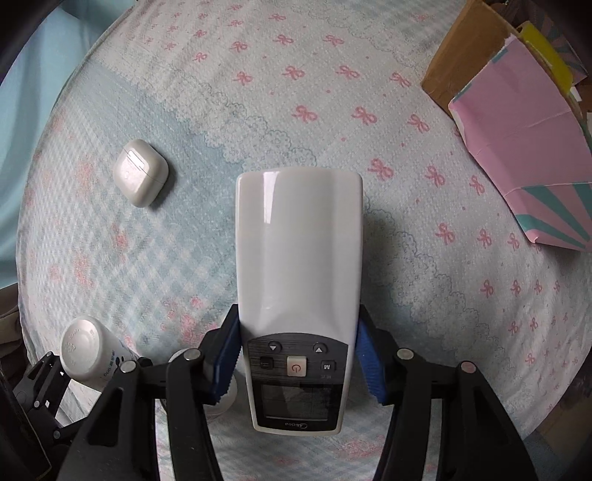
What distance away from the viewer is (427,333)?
136 mm

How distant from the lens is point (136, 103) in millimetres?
142

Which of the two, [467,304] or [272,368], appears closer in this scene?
[272,368]

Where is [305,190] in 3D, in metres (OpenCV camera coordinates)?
(0.004, -0.025, 0.090)

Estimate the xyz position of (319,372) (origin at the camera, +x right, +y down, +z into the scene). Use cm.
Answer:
(1.1, 5.9, 10.0)

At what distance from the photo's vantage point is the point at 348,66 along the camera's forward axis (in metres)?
0.12

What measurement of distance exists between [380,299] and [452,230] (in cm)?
6.9

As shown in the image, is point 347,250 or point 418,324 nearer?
point 347,250

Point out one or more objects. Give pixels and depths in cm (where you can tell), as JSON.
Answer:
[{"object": "pink-and-teal box", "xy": [518, 147]}, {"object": "white air-conditioner remote", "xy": [298, 259], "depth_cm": 9.4}, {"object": "brown cardboard box", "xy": [455, 55]}]

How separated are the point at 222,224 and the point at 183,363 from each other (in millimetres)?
100

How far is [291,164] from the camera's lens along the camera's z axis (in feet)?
0.45

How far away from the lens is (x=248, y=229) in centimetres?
9.6

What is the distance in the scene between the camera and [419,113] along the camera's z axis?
11.9cm

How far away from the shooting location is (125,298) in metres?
0.17

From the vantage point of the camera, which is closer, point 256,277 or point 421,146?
point 256,277

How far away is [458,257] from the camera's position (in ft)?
0.42

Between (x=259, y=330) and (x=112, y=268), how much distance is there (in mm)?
172

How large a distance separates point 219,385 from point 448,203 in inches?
6.42
